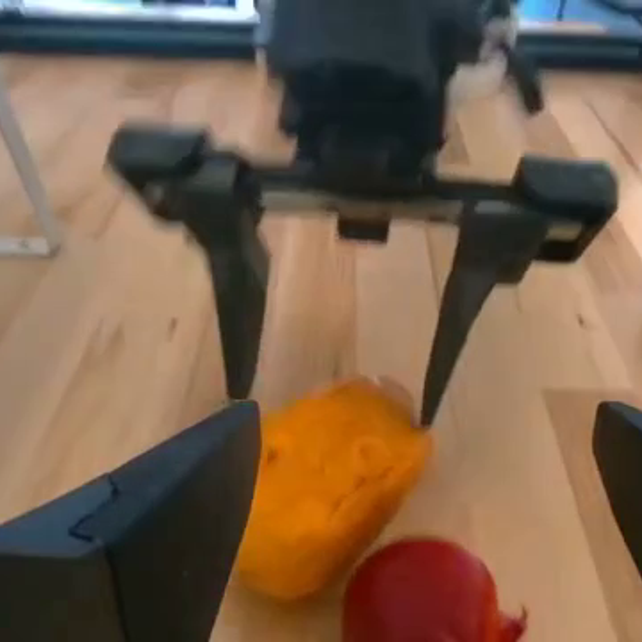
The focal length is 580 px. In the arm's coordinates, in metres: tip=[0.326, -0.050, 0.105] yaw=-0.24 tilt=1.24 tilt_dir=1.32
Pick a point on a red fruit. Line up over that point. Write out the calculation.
Red fruit: at (418, 589)
Spot straight below the gripper: (414, 616)
Error right in the picture ≈ 0.001 m
Error up in the picture ≈ 0.008 m
Picture right, in the arm's axes = (cos(yaw), sin(yaw)) = (cos(-0.24), sin(-0.24)) = (0.971, -0.238)
Picture up, in the arm's axes = (-sin(yaw), cos(yaw)) = (0.238, 0.971)
Move = error right × picture right + error up × picture up = 0.001 × (0.971, -0.238) + 0.008 × (0.238, 0.971) = (0.003, 0.008) m
Goal = tip + move = (0.326, -0.050) + (0.003, 0.008) = (0.329, -0.042) m
Length of the move = √(0.003² + 0.008²) = 0.009 m
Already lined up (within 0.02 m)? 0.009 < 0.02, so yes
